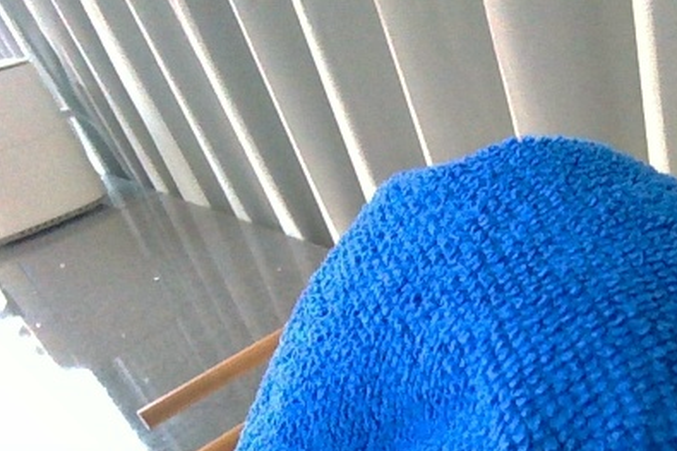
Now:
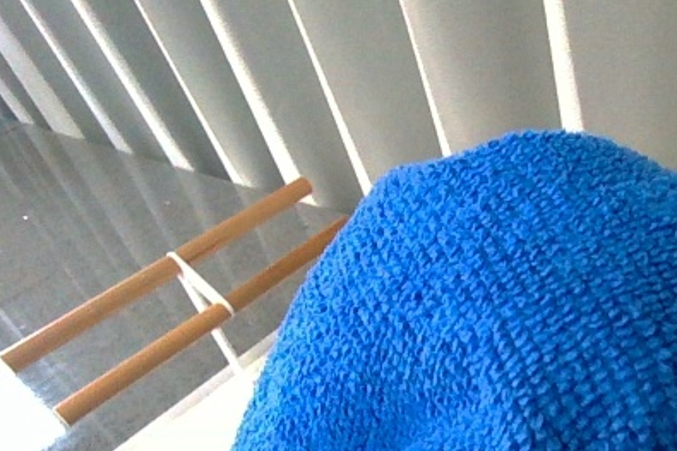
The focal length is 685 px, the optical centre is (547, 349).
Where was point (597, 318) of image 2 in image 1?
moved
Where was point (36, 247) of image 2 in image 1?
[162, 306]
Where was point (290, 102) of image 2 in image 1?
hidden
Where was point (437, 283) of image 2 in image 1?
moved
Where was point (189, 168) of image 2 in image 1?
[299, 237]
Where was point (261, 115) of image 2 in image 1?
[369, 193]
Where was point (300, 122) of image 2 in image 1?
hidden
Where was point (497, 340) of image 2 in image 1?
moved
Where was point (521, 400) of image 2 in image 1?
moved
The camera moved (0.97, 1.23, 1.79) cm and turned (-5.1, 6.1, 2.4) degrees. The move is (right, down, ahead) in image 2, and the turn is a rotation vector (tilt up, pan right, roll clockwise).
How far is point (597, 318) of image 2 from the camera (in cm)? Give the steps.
Match in image 1: it moved, so can't triangulate
Estimated depth: about 7.7 cm
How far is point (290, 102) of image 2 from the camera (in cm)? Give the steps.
Match in image 1: hidden, so can't triangulate
Estimated depth: about 72.5 cm
